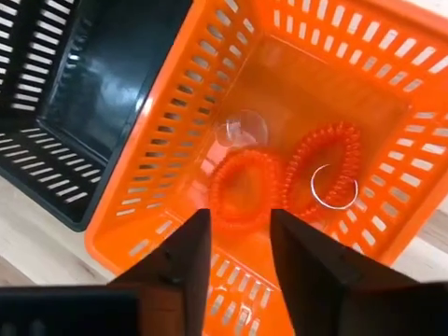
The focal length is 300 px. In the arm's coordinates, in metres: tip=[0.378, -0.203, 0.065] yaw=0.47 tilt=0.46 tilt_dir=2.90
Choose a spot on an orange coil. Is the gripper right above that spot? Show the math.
Orange coil: pixel (236, 219)
Spot straight below the gripper: (274, 196)
Offset right in the picture ≈ -0.022 m
Offset up in the picture ≈ -0.016 m
Picture right, in the arm's axes = (cos(yaw), sin(yaw)) = (cos(0.47), sin(0.47)) = (0.892, 0.453)
Picture up, in the arm's axes = (-sin(yaw), cos(yaw)) = (-0.453, 0.892)
Move = offset right × picture right + offset up × picture up = -0.022 × (0.892, 0.453) + (-0.016) × (-0.453, 0.892) = (-0.012, -0.024) m
Goal = tip + move = (0.378, -0.203) + (-0.012, -0.024) = (0.366, -0.227) m
Distance to move = √((-0.012)² + (-0.024)²) = 0.027 m
Lined up (within 0.02 m)? 0.027 ≥ 0.02, so no
